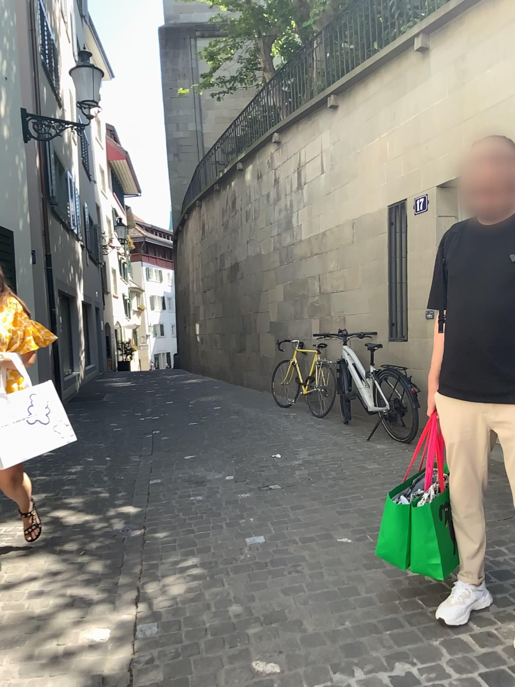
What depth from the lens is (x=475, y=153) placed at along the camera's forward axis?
2045 mm

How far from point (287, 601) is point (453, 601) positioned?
0.74m

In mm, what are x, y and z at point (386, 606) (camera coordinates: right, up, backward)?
(547, -1135, -2473)

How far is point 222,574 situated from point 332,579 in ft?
1.84

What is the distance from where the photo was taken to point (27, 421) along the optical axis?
2967mm

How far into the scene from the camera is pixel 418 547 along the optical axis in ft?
7.61

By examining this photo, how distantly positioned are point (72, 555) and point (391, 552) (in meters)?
1.87

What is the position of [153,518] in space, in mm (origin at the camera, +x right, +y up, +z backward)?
(-708, -1182, -3869)

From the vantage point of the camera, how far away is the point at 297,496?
408 centimetres

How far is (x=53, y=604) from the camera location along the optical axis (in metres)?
2.69

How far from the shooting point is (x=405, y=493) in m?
2.41

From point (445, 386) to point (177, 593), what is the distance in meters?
1.61

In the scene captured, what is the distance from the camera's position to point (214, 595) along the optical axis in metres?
2.70

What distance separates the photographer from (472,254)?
2117 mm

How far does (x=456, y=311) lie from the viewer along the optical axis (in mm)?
2129

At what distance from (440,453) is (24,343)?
2192 mm

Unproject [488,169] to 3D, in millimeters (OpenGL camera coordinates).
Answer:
(800, 600, -2010)
